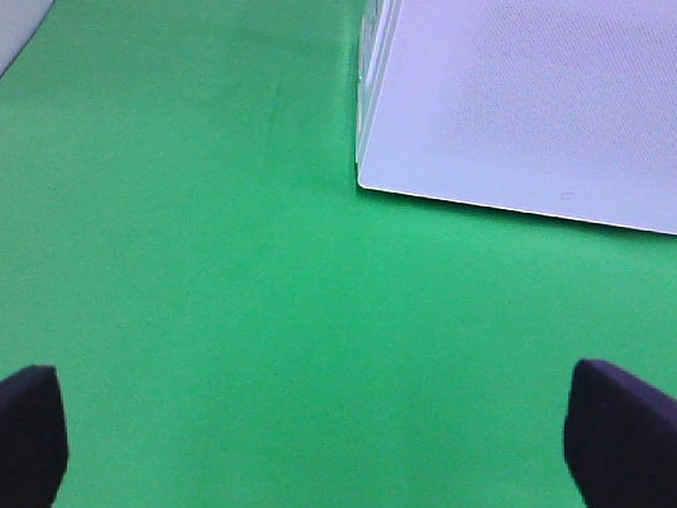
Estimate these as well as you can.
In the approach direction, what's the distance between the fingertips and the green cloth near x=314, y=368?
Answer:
26.1 centimeters.
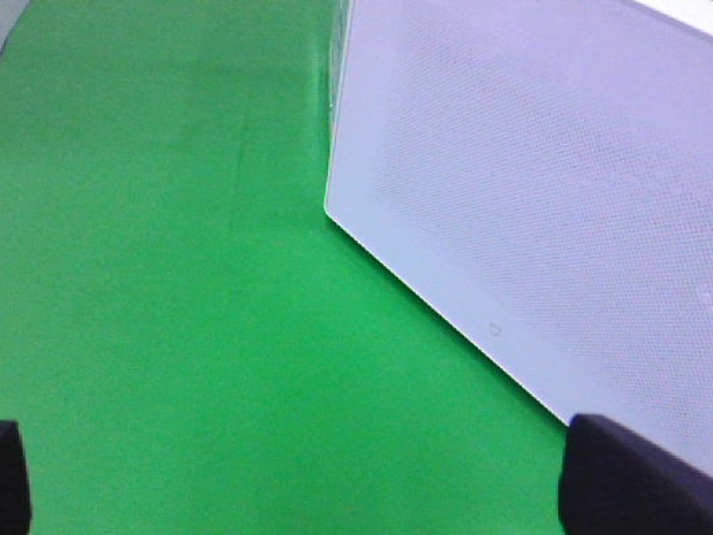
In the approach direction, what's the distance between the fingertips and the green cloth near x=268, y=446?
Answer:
24.8 centimeters.
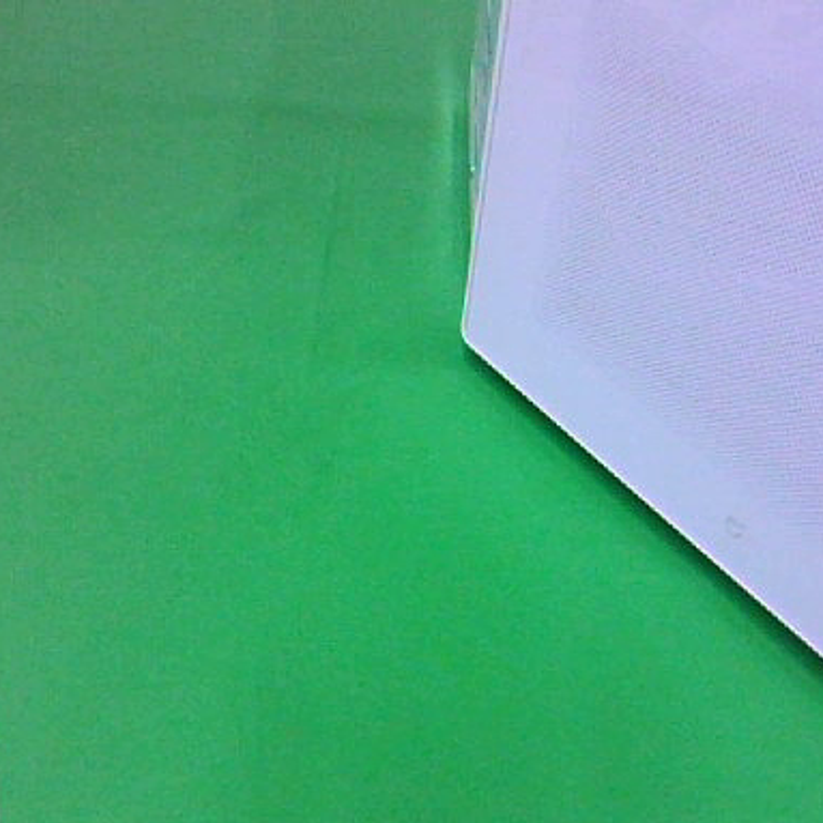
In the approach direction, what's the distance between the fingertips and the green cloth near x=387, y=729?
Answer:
24.3 centimeters.
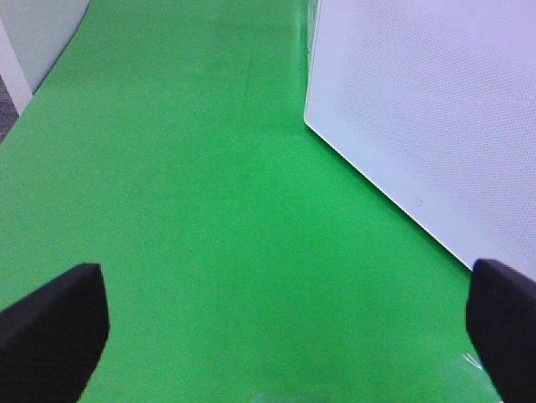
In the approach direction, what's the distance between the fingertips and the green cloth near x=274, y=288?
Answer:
24.2 centimeters.
